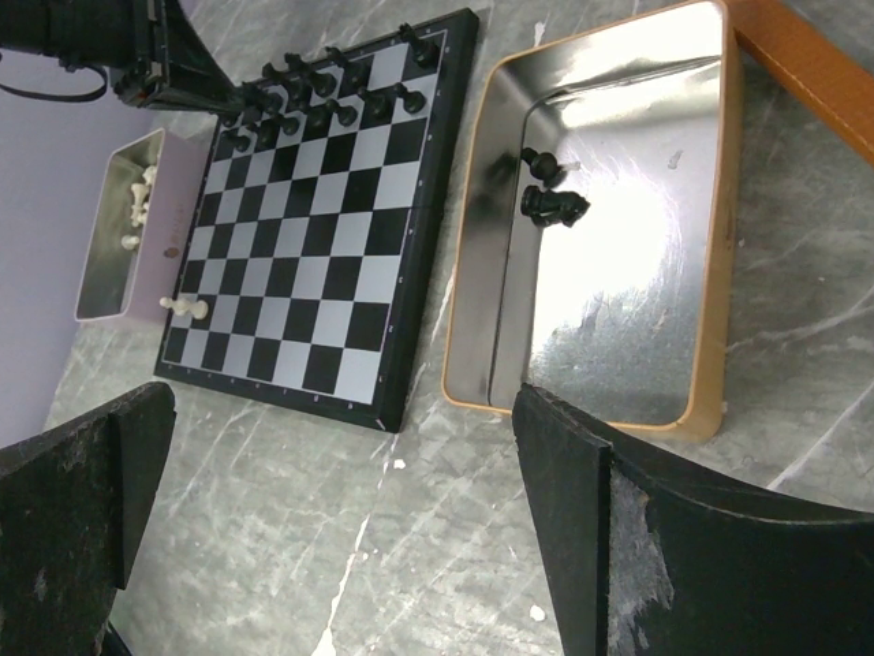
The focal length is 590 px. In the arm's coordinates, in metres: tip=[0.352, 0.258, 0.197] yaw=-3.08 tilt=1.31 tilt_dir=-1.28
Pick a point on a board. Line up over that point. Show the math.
Board: pixel (307, 263)
Where the gripper would land: (603, 468)
Offset right in the image ≈ -0.188 m
Offset up in the image ≈ 0.160 m
Image right, in the arm's axes = (cos(yaw), sin(yaw)) = (cos(-3.08), sin(-3.08)) = (-0.998, -0.062)
Image up, in the arm's axes = (-sin(yaw), cos(yaw)) = (0.062, -0.998)
Move = offset right · image right + offset up · image up = -0.188 · (-0.998, -0.062) + 0.160 · (0.062, -0.998) = (0.198, -0.148) m
Goal = tip + move = (0.352, 0.258) + (0.198, -0.148) = (0.550, 0.110) m
Length of the move = √(0.198² + (-0.148)²) = 0.247 m
Lined up before the move (within 0.02 m)? 0.247 ≥ 0.02, so no
